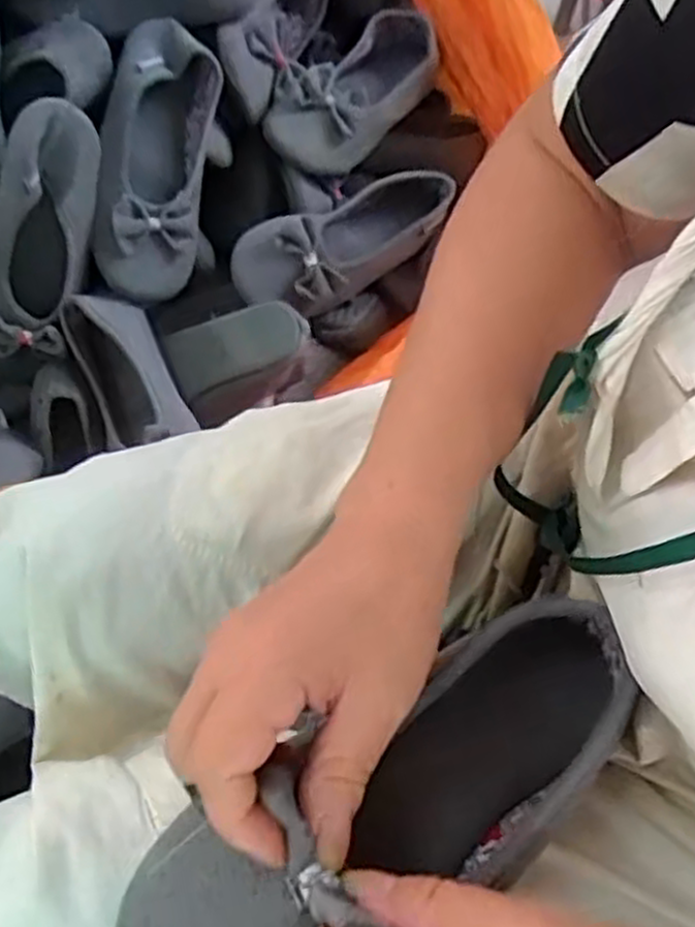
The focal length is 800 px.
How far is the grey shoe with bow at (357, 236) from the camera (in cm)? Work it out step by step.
Endpoints: (232, 280), (455, 197)
True span ≈ 21.9 cm
Span in pixels = √((455 - 232)² + (280 - 197)²) = 238 px
Depth = focal length × true span / span in pixels = 800 × 21.9 / 238 = 73.6 cm
